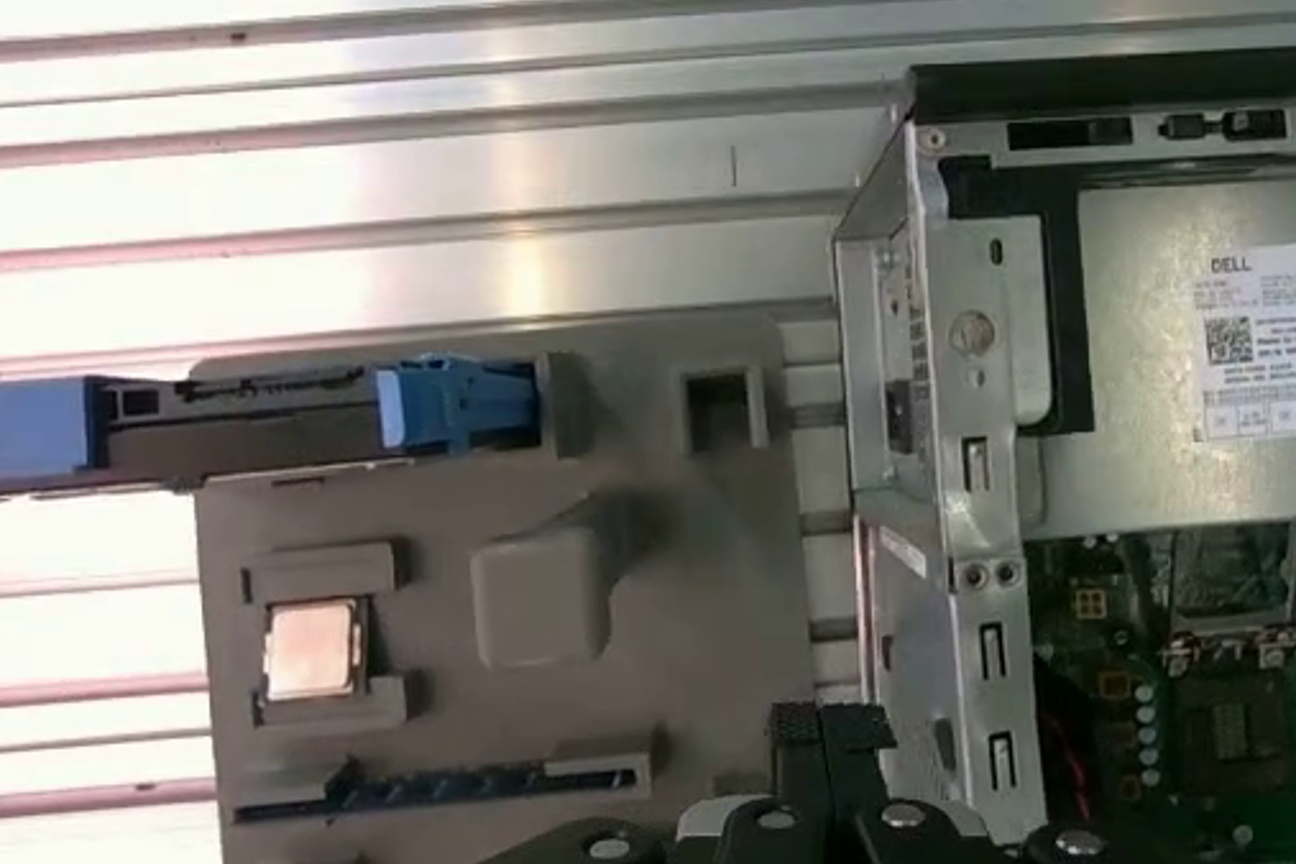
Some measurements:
Query: Looking at the picture, what's the actual width of the square chip at column 1235, row 714? No need to be exact.
Result: 40 mm
